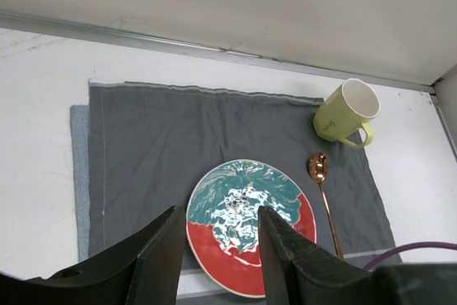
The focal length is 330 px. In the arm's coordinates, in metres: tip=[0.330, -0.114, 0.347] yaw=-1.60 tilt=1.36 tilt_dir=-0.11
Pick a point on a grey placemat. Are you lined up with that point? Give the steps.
Grey placemat: at (157, 137)
Where the gripper would land if lowered vertically: (146, 292)
Error right in the image ≈ -0.009 m (as if seen from straight overhead; perspective puts the point's pixel right of the landing spot)
Error up in the image ≈ 0.234 m
Image right, in the arm's axes = (cos(yaw), sin(yaw)) = (cos(-1.60), sin(-1.60)) = (-0.029, -1.000)
Image up, in the arm's axes = (-sin(yaw), cos(yaw)) = (1.000, -0.029)
Move = error right × image right + error up × image up = -0.009 × (-0.029, -1.000) + 0.234 × (1.000, -0.029) = (0.234, 0.002) m
New position = tip + move = (0.330, -0.114) + (0.234, 0.002) = (0.564, -0.112) m
Length of the move = √(0.234² + 0.002²) = 0.234 m
Lined up (within 0.02 m)? 0.234 ≥ 0.02, so no
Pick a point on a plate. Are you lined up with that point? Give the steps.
Plate: at (227, 196)
Where the gripper would land if lowered vertically: (146, 292)
Error right in the image ≈ 0.109 m
Error up in the image ≈ 0.147 m
Image right, in the arm's axes = (cos(yaw), sin(yaw)) = (cos(-1.60), sin(-1.60)) = (-0.029, -1.000)
Image up, in the arm's axes = (-sin(yaw), cos(yaw)) = (1.000, -0.029)
Move = error right × image right + error up × image up = 0.109 × (-0.029, -1.000) + 0.147 × (1.000, -0.029) = (0.144, -0.113) m
New position = tip + move = (0.330, -0.114) + (0.144, -0.113) = (0.474, -0.227) m
Length of the move = √(0.144² + (-0.113)²) = 0.183 m
Lined up (within 0.02 m)? 0.183 ≥ 0.02, so no
